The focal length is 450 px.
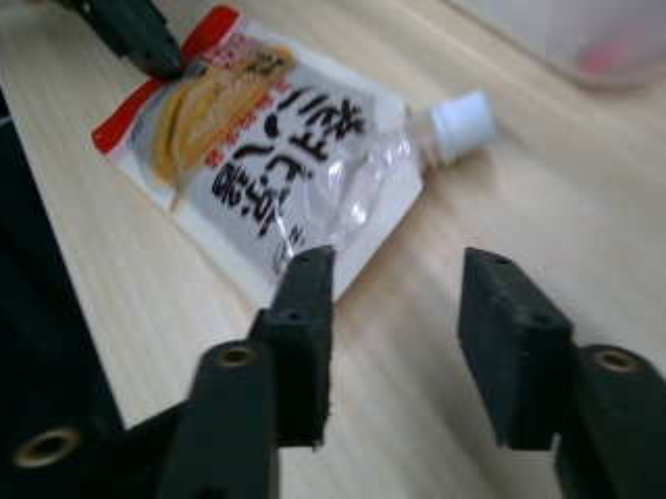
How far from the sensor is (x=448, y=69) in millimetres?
177

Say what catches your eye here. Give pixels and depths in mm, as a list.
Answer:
- pouch (267,146): 171 mm

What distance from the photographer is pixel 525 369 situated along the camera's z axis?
7.1 cm

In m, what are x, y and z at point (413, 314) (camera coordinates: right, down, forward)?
(0.026, 0.021, 0.144)

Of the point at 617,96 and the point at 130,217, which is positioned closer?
the point at 617,96

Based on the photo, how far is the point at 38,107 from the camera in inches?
10.17

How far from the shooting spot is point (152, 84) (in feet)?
0.74

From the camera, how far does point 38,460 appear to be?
5.5 cm

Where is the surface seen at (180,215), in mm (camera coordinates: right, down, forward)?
(-63, -14, 190)

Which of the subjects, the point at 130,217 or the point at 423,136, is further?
the point at 130,217

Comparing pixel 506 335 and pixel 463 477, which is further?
pixel 463 477

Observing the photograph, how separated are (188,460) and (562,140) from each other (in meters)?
0.15

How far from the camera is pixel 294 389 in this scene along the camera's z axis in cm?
7.7

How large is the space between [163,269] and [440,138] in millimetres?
118

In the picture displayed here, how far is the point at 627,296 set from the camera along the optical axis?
0.414 ft

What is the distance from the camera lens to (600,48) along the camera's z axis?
13.3 centimetres

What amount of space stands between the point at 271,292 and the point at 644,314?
11.6 cm

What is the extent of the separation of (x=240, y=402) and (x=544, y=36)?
0.501 feet
